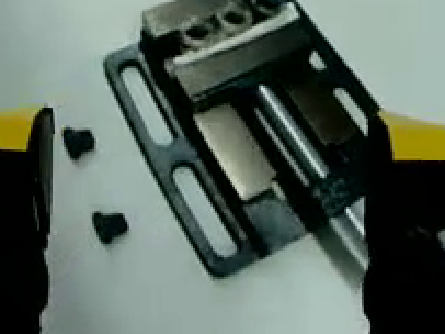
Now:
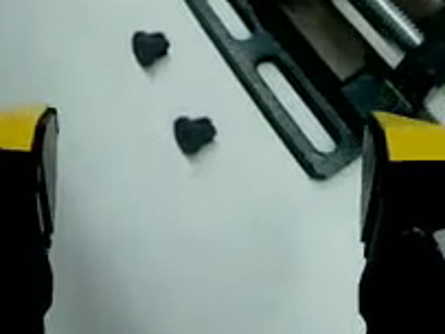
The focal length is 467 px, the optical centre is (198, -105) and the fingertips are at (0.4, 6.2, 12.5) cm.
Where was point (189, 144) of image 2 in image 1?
[104, 234]
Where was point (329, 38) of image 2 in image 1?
[240, 159]
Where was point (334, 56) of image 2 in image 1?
[240, 176]
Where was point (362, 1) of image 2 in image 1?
[277, 127]
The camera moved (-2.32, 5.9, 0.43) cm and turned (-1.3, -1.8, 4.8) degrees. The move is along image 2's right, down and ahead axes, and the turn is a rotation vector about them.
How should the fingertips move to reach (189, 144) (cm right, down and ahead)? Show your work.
Same point in image 1: (104, 234)
Lens distortion: too large to triangulate
Depth ≈ 18.4 cm
Right of the camera ≈ -0.4 cm
Down from the camera ≈ 10.9 cm
From the fingertips = (right, down, depth) - fingertips = (-0.4, 10.9, 18.4) - (0.4, 6.2, 12.5) = (-0.8, 4.7, 5.9) cm
Between the fingers? no
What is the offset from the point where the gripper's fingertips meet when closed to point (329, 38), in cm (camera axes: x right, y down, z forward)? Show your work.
Same point in image 1: (240, 159)
Lens distortion: too large to triangulate
Depth ≈ 20.6 cm
Right of the camera ≈ 6.1 cm
Down from the camera ≈ 6.7 cm
From the fingertips = (right, down, depth) - fingertips = (6.1, 6.7, 20.6) - (0.4, 6.2, 12.5) = (5.7, 0.5, 8.1) cm
Between the fingers? no
